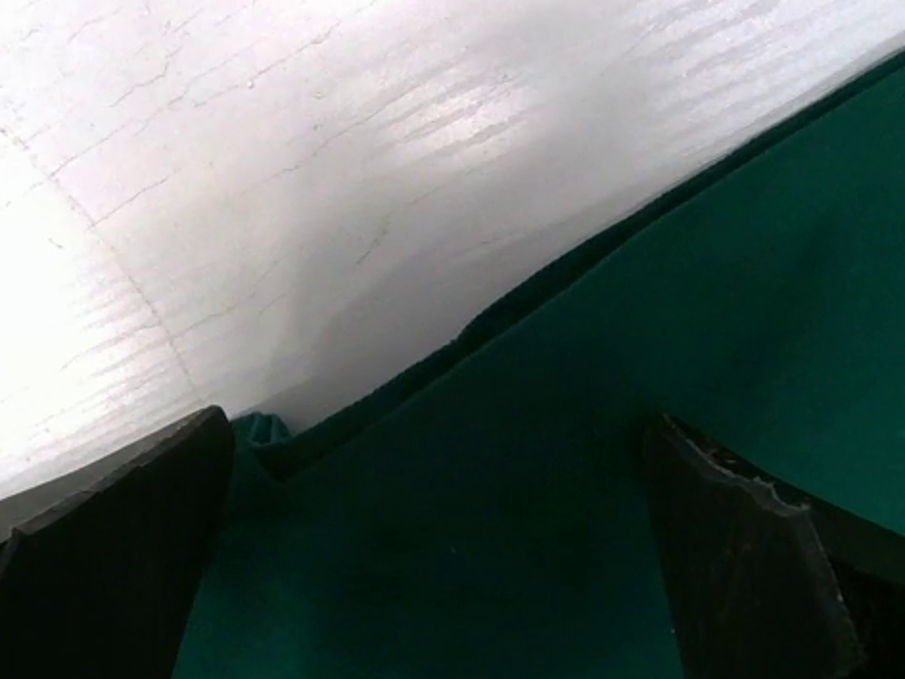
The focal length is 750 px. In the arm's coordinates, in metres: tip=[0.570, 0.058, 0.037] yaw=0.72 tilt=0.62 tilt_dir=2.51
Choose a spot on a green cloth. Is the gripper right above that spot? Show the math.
Green cloth: at (430, 620)
Going straight down, the gripper lands at: (437, 427)
Error right in the picture ≈ -0.002 m
Error up in the picture ≈ -0.045 m
Picture right, in the arm's axes = (cos(yaw), sin(yaw)) = (cos(0.72), sin(0.72)) = (0.752, 0.659)
Picture up, in the arm's axes = (-sin(yaw), cos(yaw)) = (-0.659, 0.752)
Move = error right * picture right + error up * picture up = -0.002 * (0.752, 0.659) + (-0.045) * (-0.659, 0.752) = (0.028, -0.035) m
Target = tip + move = (0.570, 0.058) + (0.028, -0.035) = (0.598, 0.023) m
Distance to move = sqrt(0.028^2 + (-0.035)^2) = 0.045 m
Lined up (within 0.02 m)? 0.045 >= 0.02, so no
